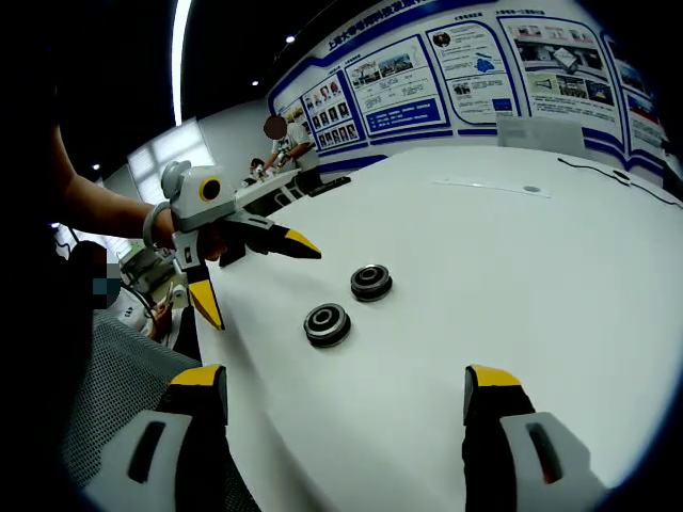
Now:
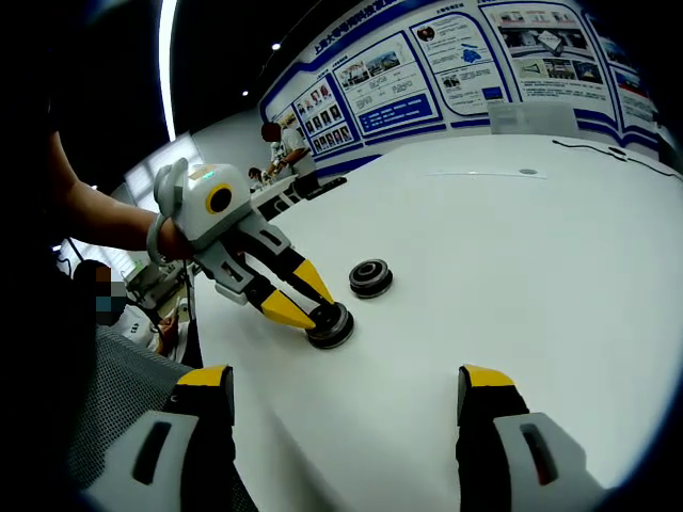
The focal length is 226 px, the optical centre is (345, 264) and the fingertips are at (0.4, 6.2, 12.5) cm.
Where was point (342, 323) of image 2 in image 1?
[340, 324]
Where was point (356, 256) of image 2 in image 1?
[358, 259]
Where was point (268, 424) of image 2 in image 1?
[260, 423]
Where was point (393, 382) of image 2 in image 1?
[389, 383]
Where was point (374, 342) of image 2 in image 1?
[373, 344]
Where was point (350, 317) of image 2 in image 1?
[348, 319]
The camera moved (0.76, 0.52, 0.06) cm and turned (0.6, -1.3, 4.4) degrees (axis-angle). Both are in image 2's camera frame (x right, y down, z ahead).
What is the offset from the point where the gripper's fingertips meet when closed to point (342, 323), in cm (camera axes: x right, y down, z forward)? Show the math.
Same point in image 1: (340, 324)
Lens distortion: small
Corrected for the turn = (340, 324) rotated by (-0.6, 1.3, -4.4) degrees = (350, 327)
Parallax in x = 350 - 342 = 8 px, too small to triangulate
Depth by eye ≈ 18.2 cm
Right of the camera ≈ -0.3 cm
Down from the camera ≈ 4.9 cm
Offset = (right, down, depth) - fingertips = (-0.3, 4.9, 18.2) - (0.4, 6.2, 12.5) = (-0.7, -1.3, 5.7) cm
Between the fingers? no
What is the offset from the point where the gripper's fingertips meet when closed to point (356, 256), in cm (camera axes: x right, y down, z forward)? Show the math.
Same point in image 1: (358, 259)
Lens distortion: small
Corrected for the turn = (358, 259) rotated by (-0.6, 1.3, -4.4) degrees = (363, 260)
Parallax in x = 363 - 356 = 7 px, too small to triangulate
Depth by eye ≈ 29.6 cm
Right of the camera = (x - centre x) · depth / focal length = (356 - 345) · 29.6 / 226 = 1.4 cm
Down from the camera = (y - centre y) · depth / focal length = (256 - 264) · 29.6 / 226 = -1.0 cm
Offset = (right, down, depth) - fingertips = (1.4, -1.0, 29.6) - (0.4, 6.2, 12.5) = (1.0, -7.2, 17.1) cm
Between the fingers? no
